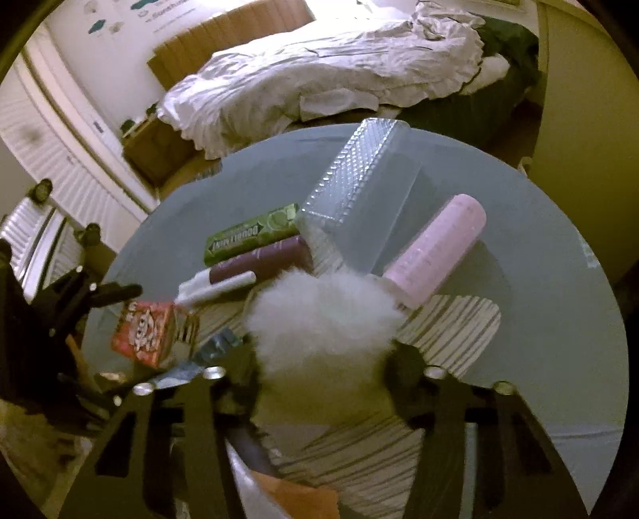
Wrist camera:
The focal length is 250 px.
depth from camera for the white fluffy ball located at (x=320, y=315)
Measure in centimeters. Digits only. 9.1
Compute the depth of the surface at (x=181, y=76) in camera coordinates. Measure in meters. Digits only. 1.349
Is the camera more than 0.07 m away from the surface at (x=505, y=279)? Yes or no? yes
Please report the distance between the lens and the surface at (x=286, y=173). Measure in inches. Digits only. 8.7
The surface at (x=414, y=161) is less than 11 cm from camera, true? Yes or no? no
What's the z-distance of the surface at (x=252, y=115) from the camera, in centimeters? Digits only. 41.2
